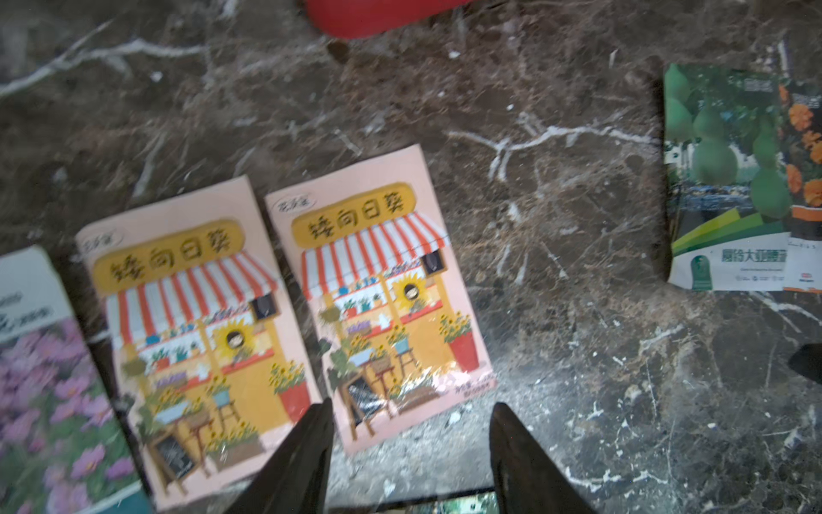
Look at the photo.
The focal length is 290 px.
Operator: How big is the sideways gap from the hand to the outer pink packet at pixel [358, 222], and which way? Answer in inches.
Robot: 1.3 inches left
Operator: remaining TCP advance to the outer pink packet at pixel [358, 222]? Answer in inches.
Robot: 5.0 inches
Operator: Homework: in the wrist camera image, how far above or below the gripper axis is the outer pink packet at pixel [358, 222]? Answer in inches.
Robot: 0.7 inches up
